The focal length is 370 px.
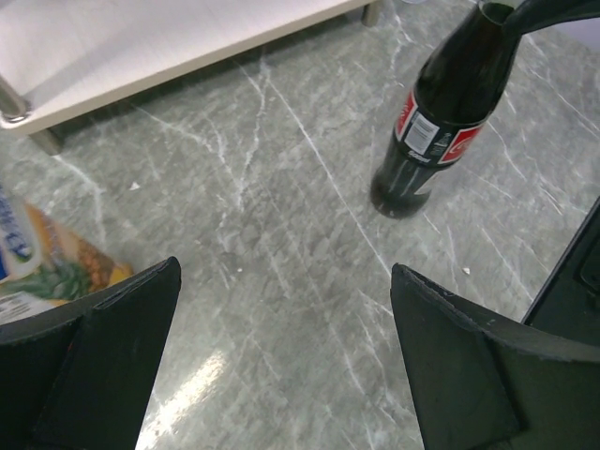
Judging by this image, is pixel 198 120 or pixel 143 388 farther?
pixel 198 120

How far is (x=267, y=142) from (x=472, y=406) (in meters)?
0.405

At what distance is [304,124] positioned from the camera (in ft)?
1.518

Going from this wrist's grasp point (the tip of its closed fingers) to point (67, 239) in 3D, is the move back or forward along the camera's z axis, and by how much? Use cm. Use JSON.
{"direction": "forward", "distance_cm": 10.3}

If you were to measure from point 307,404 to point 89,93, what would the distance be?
388 mm

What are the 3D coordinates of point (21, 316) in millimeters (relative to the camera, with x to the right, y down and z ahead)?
(-181, 58, 237)

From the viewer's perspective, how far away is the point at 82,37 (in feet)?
1.370

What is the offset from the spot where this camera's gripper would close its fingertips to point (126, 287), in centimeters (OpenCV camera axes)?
(-4.6, 0.1, -3.9)

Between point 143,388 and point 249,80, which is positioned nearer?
point 143,388

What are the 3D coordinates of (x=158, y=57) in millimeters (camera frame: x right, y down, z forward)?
(-158, -192, 411)

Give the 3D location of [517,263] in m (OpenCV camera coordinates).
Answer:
(0.243, 0.041, 0.404)

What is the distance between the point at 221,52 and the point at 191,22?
56mm

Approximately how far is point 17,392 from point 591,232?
52.8 centimetres

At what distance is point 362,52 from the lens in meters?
0.516

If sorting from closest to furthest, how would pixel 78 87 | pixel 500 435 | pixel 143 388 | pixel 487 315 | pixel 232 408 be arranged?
pixel 500 435 < pixel 487 315 < pixel 143 388 < pixel 232 408 < pixel 78 87

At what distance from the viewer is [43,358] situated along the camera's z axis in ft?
0.234

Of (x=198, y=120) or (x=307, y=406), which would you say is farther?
(x=198, y=120)

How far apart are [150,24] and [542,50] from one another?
54.4 centimetres

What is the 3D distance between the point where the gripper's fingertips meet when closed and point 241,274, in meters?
0.245

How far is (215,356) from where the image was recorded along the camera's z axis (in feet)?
1.160

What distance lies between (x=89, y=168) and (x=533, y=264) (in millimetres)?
519

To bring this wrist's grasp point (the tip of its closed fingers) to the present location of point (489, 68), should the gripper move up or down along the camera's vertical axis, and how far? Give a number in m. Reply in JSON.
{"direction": "up", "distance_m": 0.117}

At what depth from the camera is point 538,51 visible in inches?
20.96

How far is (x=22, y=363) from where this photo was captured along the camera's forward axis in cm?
6.6

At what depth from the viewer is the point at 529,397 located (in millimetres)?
59

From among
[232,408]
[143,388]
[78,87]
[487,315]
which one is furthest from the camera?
[78,87]

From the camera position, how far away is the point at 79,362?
0.271ft
